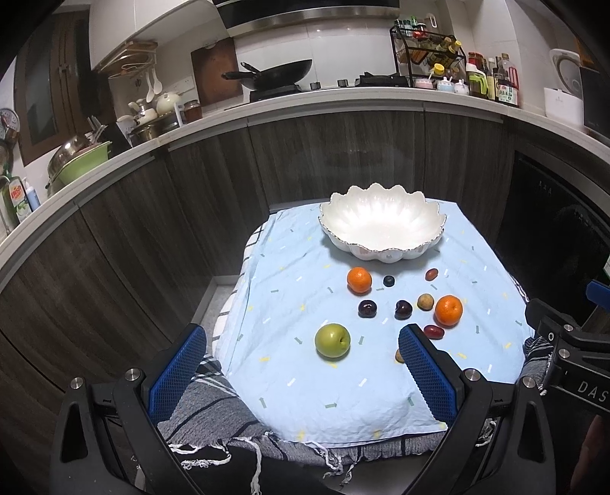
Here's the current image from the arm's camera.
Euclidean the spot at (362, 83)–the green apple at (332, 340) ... 912 millimetres
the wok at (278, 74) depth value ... 708 millimetres
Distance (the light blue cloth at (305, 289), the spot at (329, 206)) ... 230 millimetres
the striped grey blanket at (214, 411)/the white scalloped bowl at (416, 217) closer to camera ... the striped grey blanket
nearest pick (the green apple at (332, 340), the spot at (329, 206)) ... the green apple at (332, 340)
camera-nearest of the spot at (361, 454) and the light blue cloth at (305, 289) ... the spot at (361, 454)
